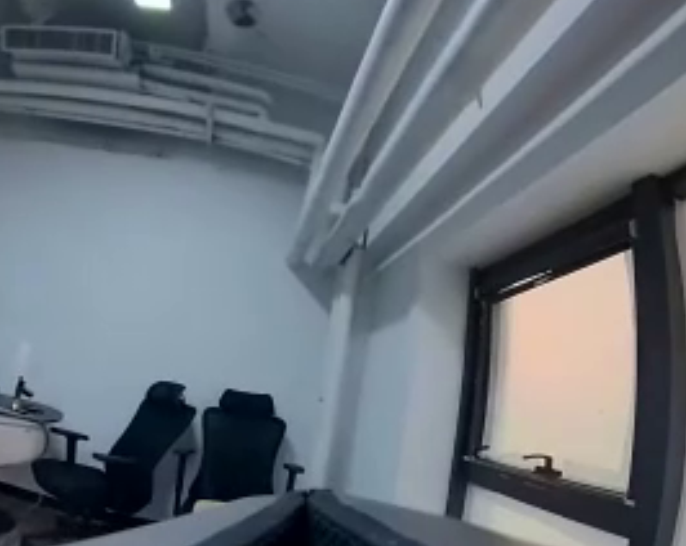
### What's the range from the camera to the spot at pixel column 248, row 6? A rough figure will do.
About 178 centimeters.

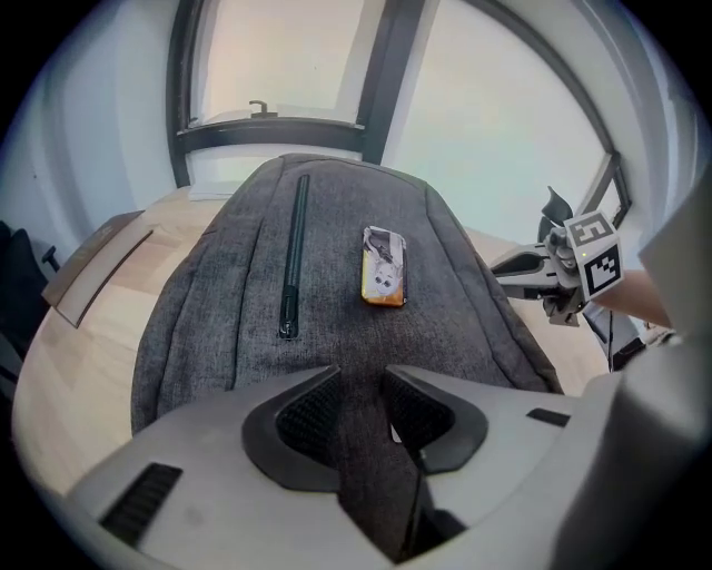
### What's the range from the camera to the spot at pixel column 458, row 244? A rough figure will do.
About 19 centimeters.

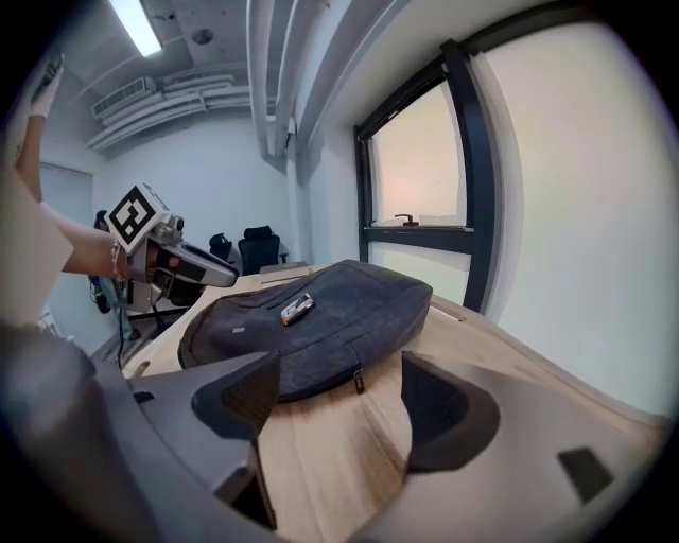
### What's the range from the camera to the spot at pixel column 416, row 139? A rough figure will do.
About 65 centimeters.

